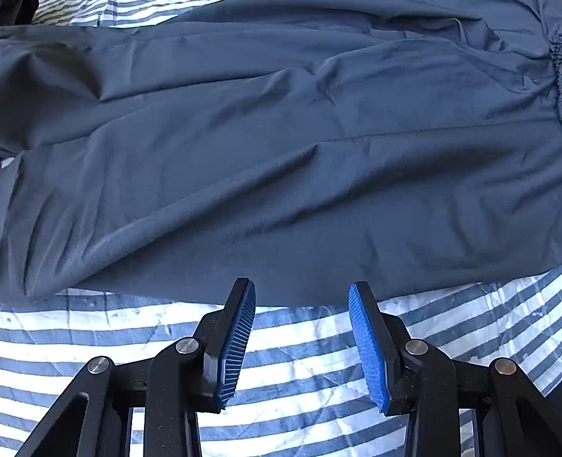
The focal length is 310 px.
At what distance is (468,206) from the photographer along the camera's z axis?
0.188m

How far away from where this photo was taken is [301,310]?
17.5cm

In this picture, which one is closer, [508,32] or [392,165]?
[392,165]

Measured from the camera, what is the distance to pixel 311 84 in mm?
218

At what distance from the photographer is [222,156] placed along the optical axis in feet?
0.644

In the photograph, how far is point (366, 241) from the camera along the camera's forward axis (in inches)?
7.07

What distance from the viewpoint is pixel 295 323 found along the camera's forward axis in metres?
0.172

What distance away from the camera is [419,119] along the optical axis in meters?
0.212

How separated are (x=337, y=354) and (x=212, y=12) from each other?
11.39 inches

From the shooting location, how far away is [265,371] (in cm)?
16.2

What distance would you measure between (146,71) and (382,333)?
0.238 meters

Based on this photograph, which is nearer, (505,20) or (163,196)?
(163,196)

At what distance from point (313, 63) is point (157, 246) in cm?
18.2

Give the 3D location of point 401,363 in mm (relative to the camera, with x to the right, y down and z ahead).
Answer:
(32, 38, 74)

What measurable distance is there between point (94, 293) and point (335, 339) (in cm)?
15.0

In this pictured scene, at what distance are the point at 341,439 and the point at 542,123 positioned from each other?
1.076 feet

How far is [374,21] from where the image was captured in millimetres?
241

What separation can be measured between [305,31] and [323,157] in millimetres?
127

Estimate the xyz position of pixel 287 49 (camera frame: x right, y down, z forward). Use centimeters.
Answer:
(0.3, -14.4, 21.9)

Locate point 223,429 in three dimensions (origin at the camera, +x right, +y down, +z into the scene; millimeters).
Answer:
(-35, 117, 149)
